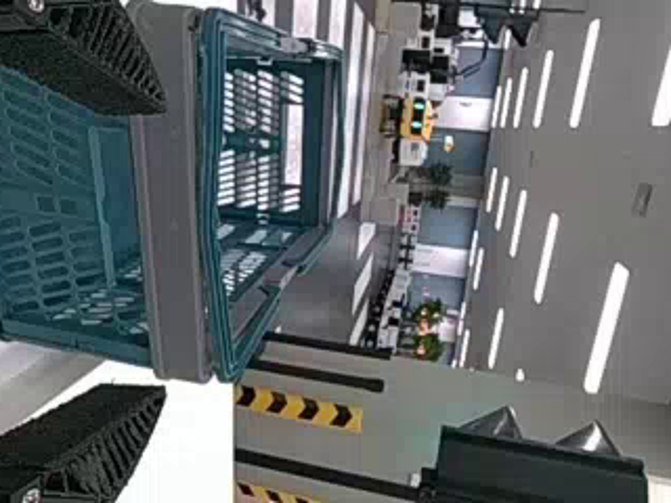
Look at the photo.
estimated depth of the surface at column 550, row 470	1.628 meters
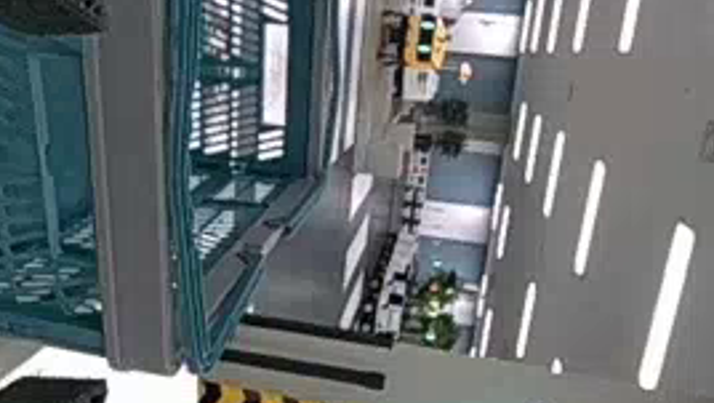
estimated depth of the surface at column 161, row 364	0.253 meters
